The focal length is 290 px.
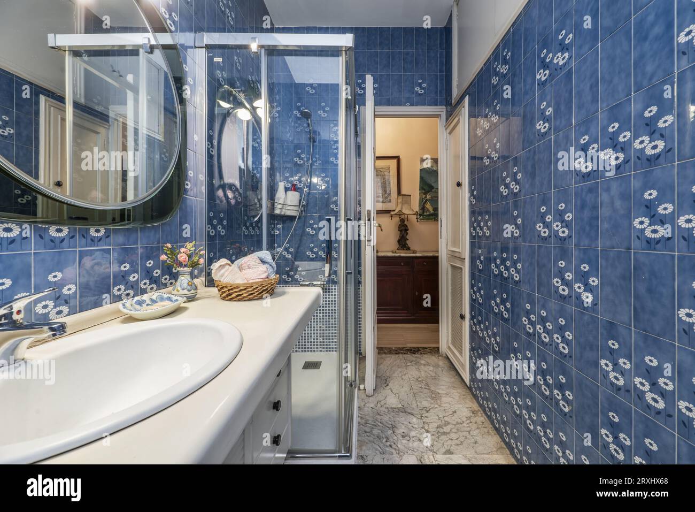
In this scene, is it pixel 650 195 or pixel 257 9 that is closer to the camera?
pixel 650 195

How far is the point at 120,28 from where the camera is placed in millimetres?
879

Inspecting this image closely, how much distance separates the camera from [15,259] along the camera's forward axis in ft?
2.03

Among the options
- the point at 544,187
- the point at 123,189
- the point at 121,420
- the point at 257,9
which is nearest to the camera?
the point at 121,420

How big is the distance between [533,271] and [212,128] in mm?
1585

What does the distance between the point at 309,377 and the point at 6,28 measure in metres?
1.66

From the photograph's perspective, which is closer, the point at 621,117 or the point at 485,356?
the point at 621,117

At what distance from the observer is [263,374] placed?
50 cm

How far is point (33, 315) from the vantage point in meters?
0.65

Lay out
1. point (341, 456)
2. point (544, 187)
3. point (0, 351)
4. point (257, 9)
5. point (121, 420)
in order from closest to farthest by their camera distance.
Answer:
point (121, 420)
point (0, 351)
point (544, 187)
point (341, 456)
point (257, 9)

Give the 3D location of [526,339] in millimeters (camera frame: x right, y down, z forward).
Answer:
(797, 373, 1307)

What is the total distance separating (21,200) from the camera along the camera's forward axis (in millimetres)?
613

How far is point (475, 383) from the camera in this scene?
1981mm

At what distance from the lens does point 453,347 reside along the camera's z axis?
2512mm

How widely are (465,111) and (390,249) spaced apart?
2.06 metres

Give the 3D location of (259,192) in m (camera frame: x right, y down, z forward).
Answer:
(-0.43, -0.31, 1.45)

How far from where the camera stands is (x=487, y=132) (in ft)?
5.74

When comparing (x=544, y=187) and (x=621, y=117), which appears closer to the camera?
(x=621, y=117)

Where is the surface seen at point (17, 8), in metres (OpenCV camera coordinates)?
(-0.68, -0.51, 0.61)

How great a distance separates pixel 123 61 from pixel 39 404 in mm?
939

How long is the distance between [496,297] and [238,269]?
1.37 meters

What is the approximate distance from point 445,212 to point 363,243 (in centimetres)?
105

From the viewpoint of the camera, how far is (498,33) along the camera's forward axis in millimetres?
1565
